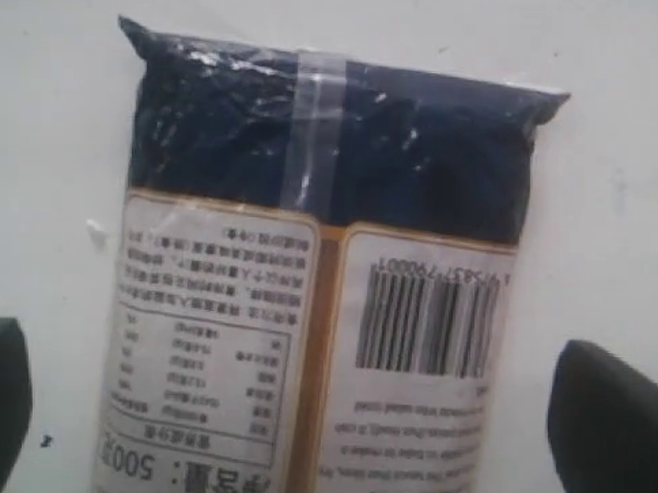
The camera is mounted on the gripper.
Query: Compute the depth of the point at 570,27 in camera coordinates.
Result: 15.9 cm
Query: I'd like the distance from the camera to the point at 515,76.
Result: 15.9 cm
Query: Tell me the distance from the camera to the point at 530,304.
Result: 16.3 cm
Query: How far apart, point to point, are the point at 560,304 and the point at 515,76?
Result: 5.5 cm
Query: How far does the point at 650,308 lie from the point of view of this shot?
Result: 16.7 cm
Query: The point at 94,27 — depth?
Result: 14.8 cm
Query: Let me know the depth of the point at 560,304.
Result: 16.4 cm
